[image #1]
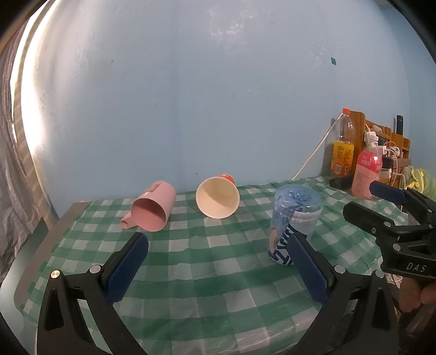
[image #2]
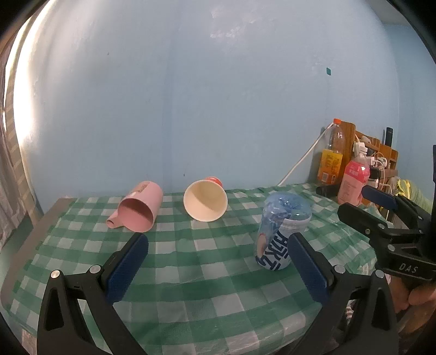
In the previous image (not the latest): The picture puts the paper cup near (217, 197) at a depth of 389mm.
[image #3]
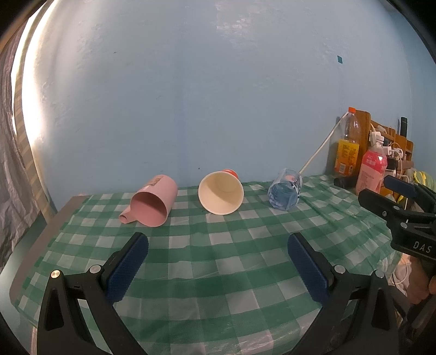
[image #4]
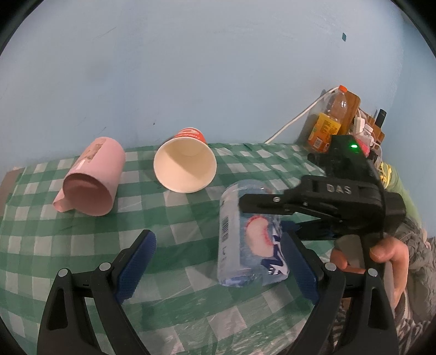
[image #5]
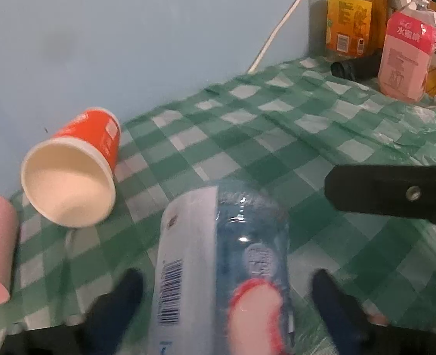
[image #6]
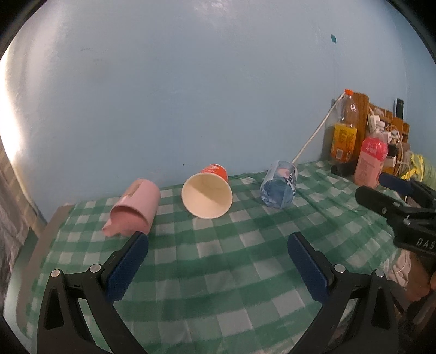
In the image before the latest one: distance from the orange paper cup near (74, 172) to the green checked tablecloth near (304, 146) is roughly 231mm
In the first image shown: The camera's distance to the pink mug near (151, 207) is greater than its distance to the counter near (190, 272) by 118mm.
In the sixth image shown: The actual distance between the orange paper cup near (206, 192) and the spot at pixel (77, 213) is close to 336mm.
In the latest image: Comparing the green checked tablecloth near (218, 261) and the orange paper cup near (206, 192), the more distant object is the orange paper cup.
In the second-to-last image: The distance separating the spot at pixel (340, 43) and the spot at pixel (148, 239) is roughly 445mm.
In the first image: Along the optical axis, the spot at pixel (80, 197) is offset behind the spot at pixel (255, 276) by 196mm.
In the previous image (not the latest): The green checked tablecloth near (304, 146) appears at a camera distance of 228mm.
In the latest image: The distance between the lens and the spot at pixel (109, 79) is 257mm.
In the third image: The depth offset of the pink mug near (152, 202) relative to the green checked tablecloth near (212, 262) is 102mm.
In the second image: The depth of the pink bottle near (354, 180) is 376mm.
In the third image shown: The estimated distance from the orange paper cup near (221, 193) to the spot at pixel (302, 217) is 190mm.
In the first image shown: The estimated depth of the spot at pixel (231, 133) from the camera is 441mm.
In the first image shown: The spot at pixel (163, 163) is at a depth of 432mm.
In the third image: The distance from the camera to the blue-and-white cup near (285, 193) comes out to 329mm.
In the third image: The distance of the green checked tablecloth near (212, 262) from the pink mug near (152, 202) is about 178mm.
